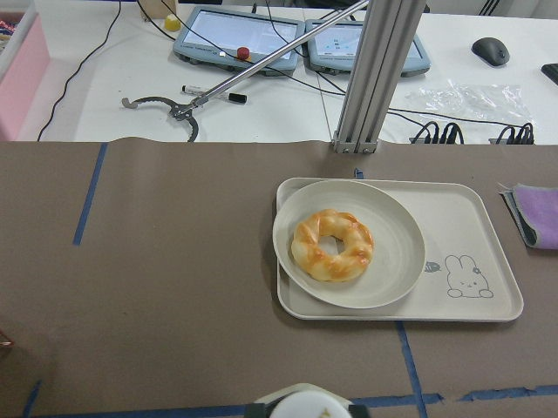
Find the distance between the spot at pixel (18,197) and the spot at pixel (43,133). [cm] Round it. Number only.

28

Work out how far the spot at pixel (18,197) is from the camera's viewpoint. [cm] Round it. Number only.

56

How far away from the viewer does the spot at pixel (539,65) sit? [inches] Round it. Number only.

43

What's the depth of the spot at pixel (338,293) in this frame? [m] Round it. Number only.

0.49

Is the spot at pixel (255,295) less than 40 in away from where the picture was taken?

yes

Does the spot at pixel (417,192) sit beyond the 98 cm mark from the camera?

no

